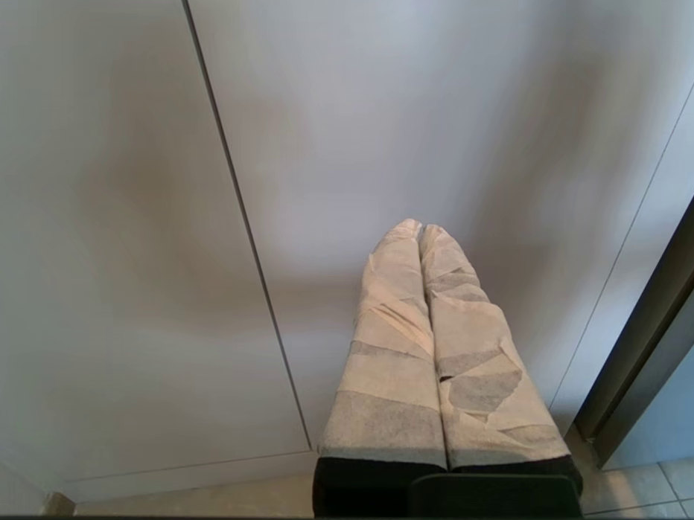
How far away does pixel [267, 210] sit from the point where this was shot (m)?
0.504 meters.
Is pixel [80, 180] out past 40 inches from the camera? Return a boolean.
False
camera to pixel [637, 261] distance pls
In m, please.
0.625 meters.
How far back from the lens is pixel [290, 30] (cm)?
38.6 centimeters.
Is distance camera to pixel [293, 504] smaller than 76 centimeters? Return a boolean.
False
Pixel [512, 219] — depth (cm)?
55.0 centimeters.
